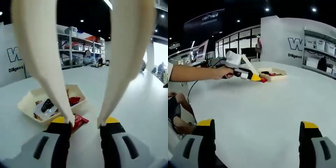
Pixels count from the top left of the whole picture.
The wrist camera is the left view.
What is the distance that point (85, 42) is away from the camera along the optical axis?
10.173 ft

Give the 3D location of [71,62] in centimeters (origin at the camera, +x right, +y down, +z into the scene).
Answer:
(-41.6, -70.7, 238.3)

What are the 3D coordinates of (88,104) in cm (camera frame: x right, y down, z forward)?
(1.4, 6.1, 21.0)

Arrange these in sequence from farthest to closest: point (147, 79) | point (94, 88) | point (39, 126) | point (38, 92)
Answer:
point (147, 79), point (94, 88), point (38, 92), point (39, 126)

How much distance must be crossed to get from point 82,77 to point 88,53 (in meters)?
2.021

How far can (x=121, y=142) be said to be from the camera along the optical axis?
0.129ft

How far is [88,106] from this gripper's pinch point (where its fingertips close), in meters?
0.080

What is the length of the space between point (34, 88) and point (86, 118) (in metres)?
0.351

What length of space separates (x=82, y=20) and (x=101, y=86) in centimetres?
342.2

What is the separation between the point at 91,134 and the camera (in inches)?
4.50

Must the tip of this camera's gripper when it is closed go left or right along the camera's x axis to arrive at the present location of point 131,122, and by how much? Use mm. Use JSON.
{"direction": "right", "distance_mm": 106}

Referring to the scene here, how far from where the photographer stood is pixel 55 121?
8.6cm

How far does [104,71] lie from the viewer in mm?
721

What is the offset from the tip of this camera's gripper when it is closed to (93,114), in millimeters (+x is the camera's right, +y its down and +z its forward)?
(24, 23, 46)

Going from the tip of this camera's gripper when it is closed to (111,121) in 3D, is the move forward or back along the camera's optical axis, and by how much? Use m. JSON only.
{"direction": "back", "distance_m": 0.043}

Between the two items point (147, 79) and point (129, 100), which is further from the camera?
point (147, 79)

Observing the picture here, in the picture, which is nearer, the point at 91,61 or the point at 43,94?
the point at 43,94

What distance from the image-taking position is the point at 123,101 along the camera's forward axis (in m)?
0.207

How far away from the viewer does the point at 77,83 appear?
412 mm

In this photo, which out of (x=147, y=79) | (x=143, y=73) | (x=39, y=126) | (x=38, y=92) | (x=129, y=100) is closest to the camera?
(x=39, y=126)

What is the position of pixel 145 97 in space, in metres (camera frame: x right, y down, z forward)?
(0.236, 0.053, 0.206)

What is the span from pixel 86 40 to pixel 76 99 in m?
3.203

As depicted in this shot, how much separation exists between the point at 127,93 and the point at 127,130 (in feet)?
0.599

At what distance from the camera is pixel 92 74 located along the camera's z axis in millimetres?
609

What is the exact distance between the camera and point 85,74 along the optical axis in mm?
634

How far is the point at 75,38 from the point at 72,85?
2720 mm
